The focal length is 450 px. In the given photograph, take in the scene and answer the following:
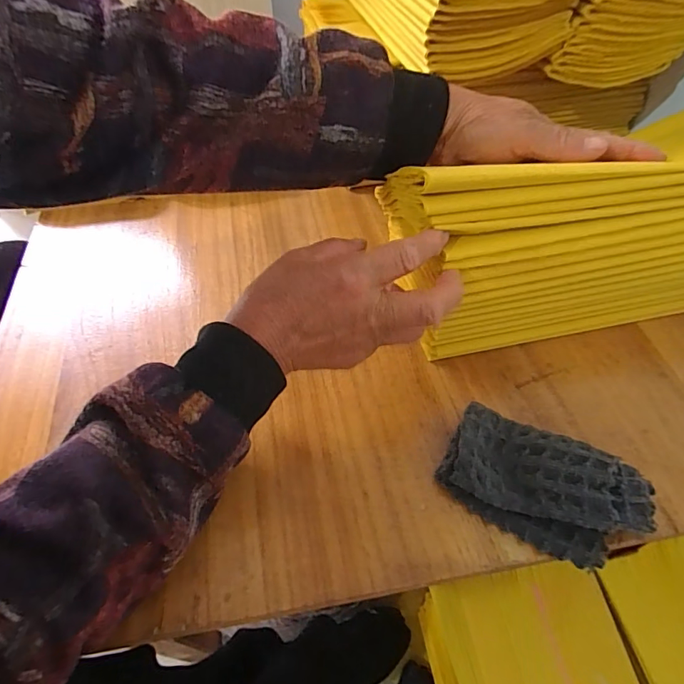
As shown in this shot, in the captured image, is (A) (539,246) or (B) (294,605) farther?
(A) (539,246)

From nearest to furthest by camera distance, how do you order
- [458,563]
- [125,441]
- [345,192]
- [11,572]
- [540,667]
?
[11,572] < [125,441] < [458,563] < [540,667] < [345,192]

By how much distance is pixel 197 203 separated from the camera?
497mm

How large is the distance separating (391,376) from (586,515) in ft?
0.51

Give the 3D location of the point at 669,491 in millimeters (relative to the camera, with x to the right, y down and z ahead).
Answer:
(209, 97, 291)

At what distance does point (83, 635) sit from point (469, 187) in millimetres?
316

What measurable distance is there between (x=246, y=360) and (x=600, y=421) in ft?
0.82

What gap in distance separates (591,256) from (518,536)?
19.5 cm

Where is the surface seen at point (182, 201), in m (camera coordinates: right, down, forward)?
(-0.178, -0.155, 0.498)

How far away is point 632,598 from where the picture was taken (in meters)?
0.43

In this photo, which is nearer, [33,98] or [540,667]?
[33,98]

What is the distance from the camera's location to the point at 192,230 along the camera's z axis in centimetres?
47.3

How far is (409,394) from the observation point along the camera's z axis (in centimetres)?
33.8

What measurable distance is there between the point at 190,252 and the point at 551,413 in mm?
359

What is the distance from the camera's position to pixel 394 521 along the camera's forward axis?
0.28m

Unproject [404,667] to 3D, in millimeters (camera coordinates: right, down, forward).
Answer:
(87, 454, 604)

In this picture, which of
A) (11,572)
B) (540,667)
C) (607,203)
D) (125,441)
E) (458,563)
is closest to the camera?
(11,572)

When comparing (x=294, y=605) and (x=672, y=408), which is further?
(x=672, y=408)

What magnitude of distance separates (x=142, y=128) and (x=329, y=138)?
0.11 m

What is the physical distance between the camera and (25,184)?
0.774 feet

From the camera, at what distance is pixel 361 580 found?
256 millimetres

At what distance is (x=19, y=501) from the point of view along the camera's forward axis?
0.22 meters

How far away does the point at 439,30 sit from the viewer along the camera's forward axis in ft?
1.22
